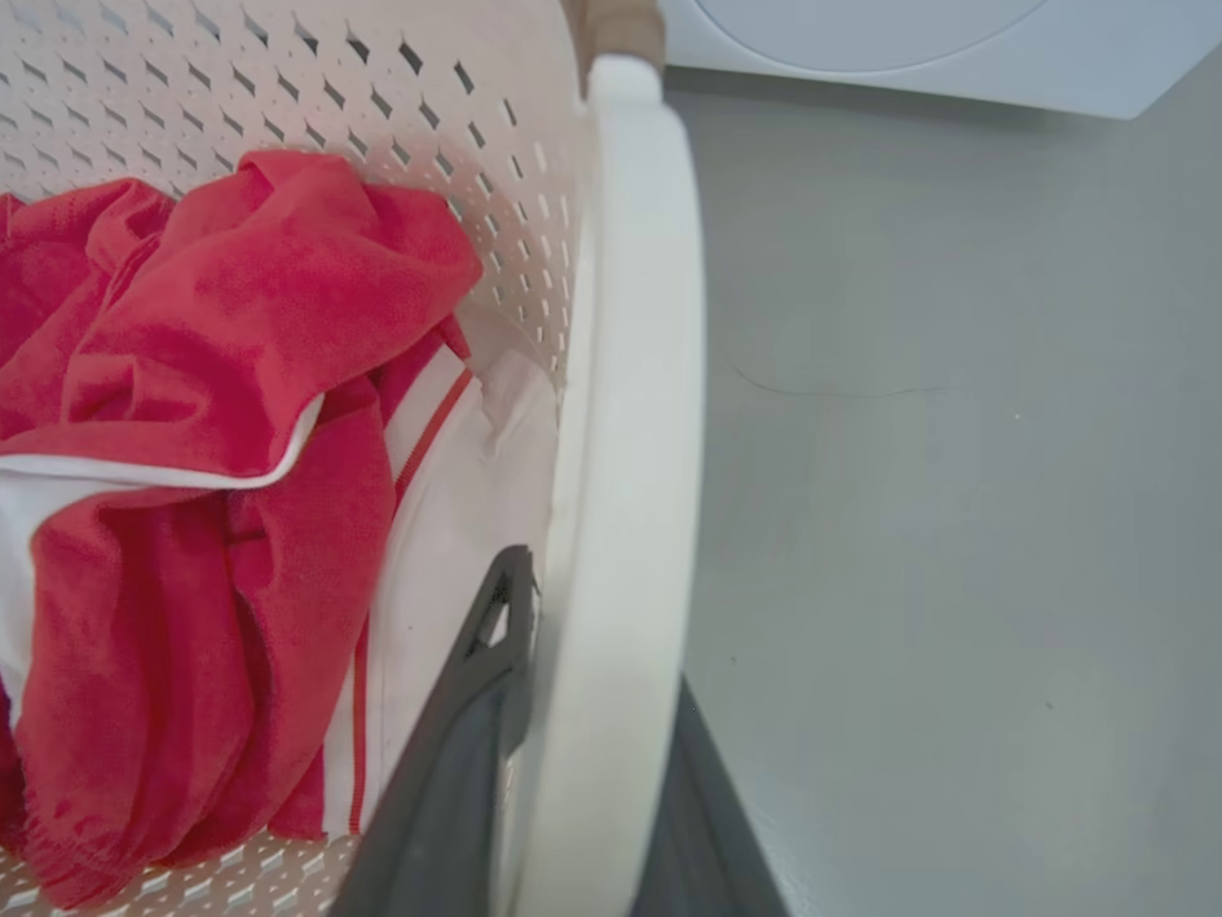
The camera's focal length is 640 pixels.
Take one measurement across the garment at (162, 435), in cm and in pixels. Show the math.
Real size ≈ 19.0 cm
Edges: (12, 849), (265, 154)
Size in pixels = √((265 − 12)² + (849 − 154)²) = 740 px
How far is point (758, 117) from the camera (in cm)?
23.4
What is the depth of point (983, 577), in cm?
20.4
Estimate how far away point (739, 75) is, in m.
0.24
